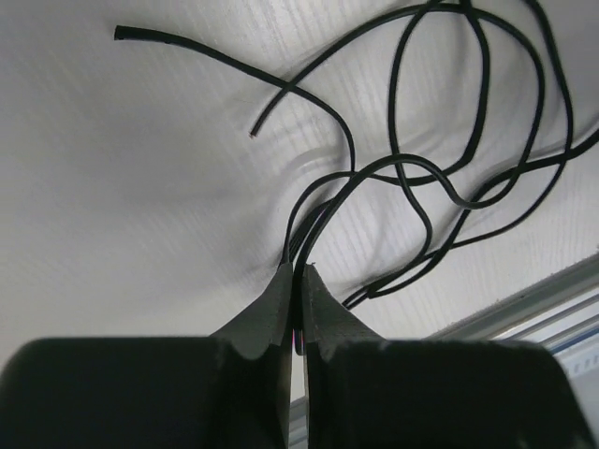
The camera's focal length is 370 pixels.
distance camera pixel (381, 315)
It's roughly 9.9 inches from the lens.

Are the camera and pixel (457, 267) separated by more than 4.4 inches?
yes

Checking: how far is pixel (569, 141) from my camera right now?
Maybe 8.1 inches.

Camera-to-pixel (304, 82) range?
That's 6.3 inches.

Distance of pixel (457, 267) relative to pixel (347, 163)?
That's roughly 4.6 inches.

If you stretched a string from pixel (344, 165) straight to pixel (381, 315), how long would it be?
About 4.6 inches, straight-line.

Estimate the camera's range to pixel (347, 163).
Roughly 7.3 inches from the viewpoint.

